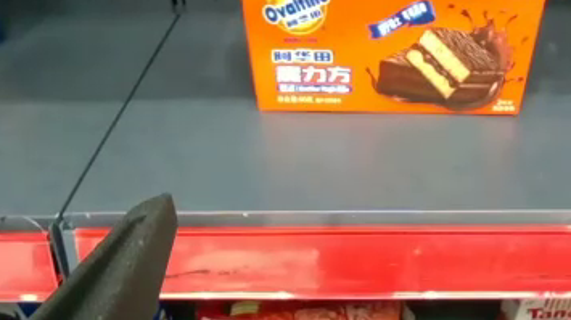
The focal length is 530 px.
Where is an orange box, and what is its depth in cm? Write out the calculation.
Location: (394, 21)
Edges: (246, 27), (538, 27)
Apparent size = 538 - 246 = 292 px
Actual size ~ 18.4 cm
Depth = focal length * actual size / apparent size = 530 * 18.4 / 292 = 33.4 cm
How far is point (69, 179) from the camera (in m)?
0.313
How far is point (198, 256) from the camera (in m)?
0.283
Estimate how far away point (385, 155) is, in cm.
32.7
